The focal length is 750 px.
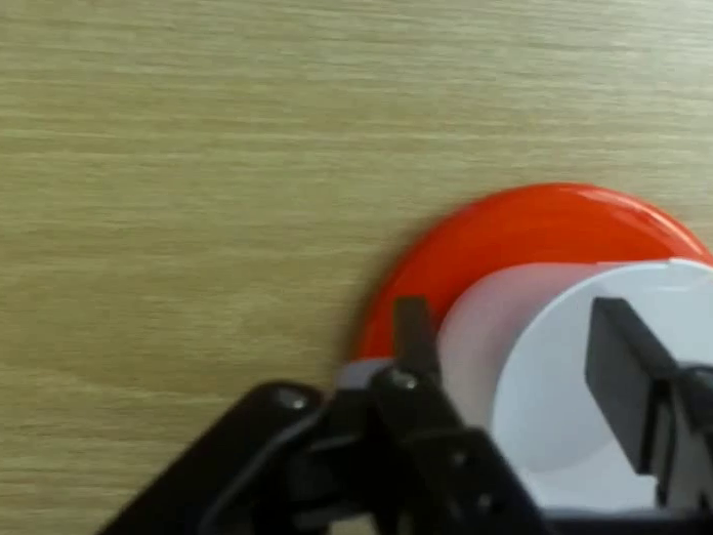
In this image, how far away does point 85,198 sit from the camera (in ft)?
0.777

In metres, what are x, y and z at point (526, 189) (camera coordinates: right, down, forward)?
(0.056, -0.026, 0.245)

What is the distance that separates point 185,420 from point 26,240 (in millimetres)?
75

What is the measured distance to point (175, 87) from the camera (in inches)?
9.36

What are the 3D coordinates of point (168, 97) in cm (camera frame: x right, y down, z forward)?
(-5.9, -5.3, 23.8)

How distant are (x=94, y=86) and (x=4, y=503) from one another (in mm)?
132

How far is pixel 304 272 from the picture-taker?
0.804ft

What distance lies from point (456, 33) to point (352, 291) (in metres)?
0.092

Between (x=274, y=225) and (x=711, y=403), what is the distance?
154mm

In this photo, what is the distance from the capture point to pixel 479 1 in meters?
0.246

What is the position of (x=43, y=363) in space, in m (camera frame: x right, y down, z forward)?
(-0.097, 0.030, 0.238)

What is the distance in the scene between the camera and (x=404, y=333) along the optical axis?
0.148m

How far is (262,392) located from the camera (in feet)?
0.397

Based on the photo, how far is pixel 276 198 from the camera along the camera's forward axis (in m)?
0.243

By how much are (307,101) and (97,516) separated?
14.7 centimetres

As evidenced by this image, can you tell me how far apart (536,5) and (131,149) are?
140 mm

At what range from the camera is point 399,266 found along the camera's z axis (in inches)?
9.71

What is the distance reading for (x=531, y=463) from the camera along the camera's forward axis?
19.8 centimetres
